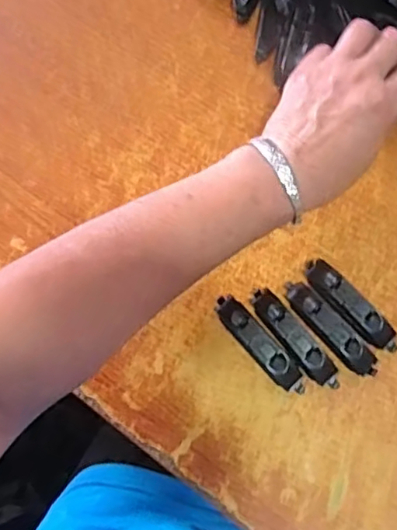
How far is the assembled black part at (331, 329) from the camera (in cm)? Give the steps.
Edge pixels: (289, 284), (374, 375)
Actual span: about 8.6 cm
Span in pixels = sqrt((374 - 289)^2 + (375 - 284)^2) = 125 px
Focal length: about 580 px
Depth = focal length * actual span / span in pixels = 580 * 8.6 / 125 = 39.9 cm
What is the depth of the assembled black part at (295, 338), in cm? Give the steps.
Edge pixels: (255, 291), (335, 387)
Actual span: about 8.5 cm
Span in pixels = sqrt((335 - 255)^2 + (387 - 291)^2) = 125 px
Depth = focal length * actual span / span in pixels = 580 * 8.5 / 125 = 39.4 cm
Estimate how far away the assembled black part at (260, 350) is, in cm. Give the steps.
Edge pixels: (218, 299), (301, 392)
Actual span: about 8.5 cm
Span in pixels = sqrt((301 - 218)^2 + (392 - 299)^2) = 125 px
Depth = focal length * actual span / span in pixels = 580 * 8.5 / 125 = 39.4 cm
